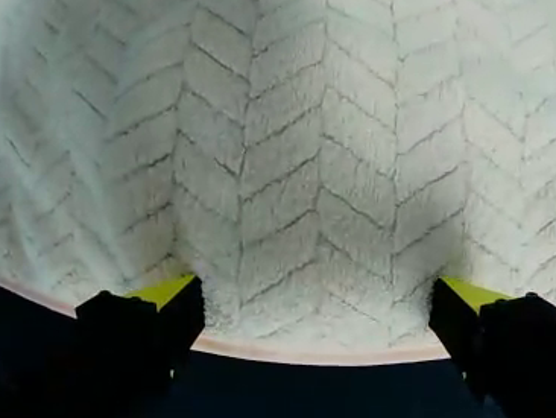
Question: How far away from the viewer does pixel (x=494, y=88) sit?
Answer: It's roughly 3.8 inches from the lens.

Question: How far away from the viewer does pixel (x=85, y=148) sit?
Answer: It's roughly 4.6 inches from the lens.

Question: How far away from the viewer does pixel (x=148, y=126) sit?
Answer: It's roughly 4.4 inches from the lens.

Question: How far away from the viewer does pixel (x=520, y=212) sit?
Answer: It's roughly 3.7 inches from the lens.

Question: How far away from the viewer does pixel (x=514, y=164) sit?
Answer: It's roughly 3.7 inches from the lens.

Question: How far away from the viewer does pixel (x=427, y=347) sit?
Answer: It's roughly 4.0 inches from the lens.

